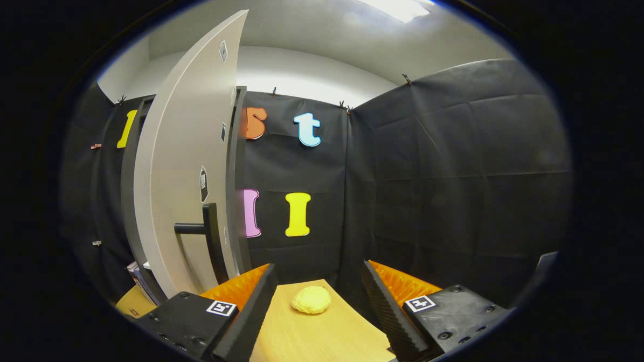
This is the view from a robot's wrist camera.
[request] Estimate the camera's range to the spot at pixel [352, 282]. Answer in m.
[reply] 0.900 m
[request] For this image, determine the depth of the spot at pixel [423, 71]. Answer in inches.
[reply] 54.7 in
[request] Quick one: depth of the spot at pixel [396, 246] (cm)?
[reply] 67.4 cm
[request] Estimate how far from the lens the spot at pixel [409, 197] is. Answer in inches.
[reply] 25.8 in
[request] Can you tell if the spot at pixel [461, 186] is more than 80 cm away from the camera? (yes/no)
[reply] no
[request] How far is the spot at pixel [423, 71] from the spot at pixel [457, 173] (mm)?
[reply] 1860 mm
